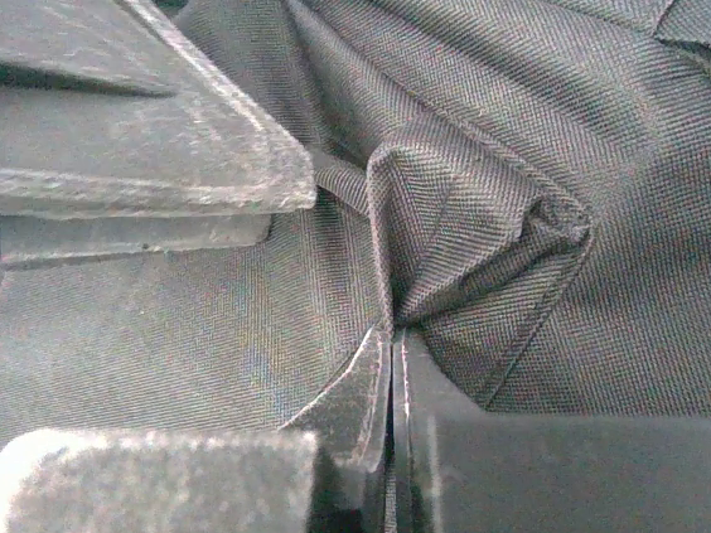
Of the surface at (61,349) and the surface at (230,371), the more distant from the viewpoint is the surface at (61,349).
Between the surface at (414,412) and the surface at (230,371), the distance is 10.6 cm.
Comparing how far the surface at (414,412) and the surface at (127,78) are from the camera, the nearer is the surface at (414,412).
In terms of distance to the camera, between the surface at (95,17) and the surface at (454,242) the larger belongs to the surface at (454,242).
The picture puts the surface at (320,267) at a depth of 17.1 cm.
